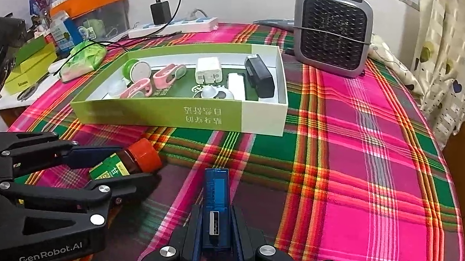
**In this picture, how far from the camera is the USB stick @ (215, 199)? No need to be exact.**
About 11cm from the camera.

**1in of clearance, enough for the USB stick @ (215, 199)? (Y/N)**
Y.

